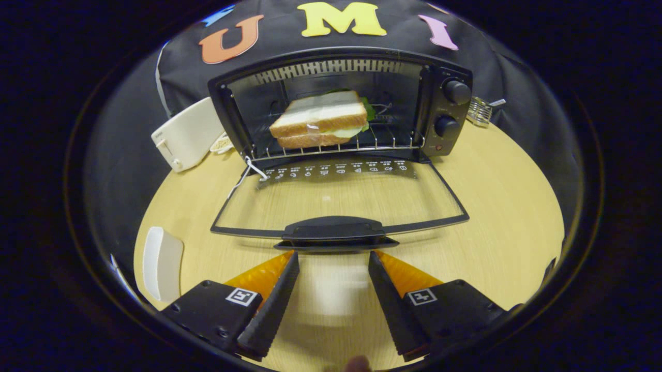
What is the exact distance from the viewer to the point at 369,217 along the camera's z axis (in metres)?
0.182

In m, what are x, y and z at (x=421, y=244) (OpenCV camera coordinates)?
(0.092, 0.067, 0.151)

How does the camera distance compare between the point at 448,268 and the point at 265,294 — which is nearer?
the point at 265,294

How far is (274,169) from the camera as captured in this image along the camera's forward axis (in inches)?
9.24

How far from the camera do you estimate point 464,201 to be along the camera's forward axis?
182 mm

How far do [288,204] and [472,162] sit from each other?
332 mm

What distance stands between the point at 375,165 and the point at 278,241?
0.180 m

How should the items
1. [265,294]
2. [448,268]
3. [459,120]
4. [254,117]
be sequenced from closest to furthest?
[265,294] → [448,268] → [459,120] → [254,117]

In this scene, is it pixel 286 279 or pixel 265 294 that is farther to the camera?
pixel 286 279

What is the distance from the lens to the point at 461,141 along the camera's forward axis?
0.277m

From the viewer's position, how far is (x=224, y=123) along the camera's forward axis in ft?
0.546

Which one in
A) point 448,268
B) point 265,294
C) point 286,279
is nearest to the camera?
point 265,294

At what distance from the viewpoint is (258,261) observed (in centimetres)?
14.9

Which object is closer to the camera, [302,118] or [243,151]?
[302,118]

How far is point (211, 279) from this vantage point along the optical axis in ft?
0.407

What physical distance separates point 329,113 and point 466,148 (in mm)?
300

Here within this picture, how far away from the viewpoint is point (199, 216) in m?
0.199

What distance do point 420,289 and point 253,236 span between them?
0.474 ft

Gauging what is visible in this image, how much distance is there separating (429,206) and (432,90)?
166 millimetres

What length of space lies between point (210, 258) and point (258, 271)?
0.116 m

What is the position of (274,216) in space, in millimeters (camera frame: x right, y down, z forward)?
(-75, 38, 193)

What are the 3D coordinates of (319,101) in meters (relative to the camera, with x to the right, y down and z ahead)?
(-0.021, -0.135, 0.195)

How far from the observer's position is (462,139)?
0.924 feet
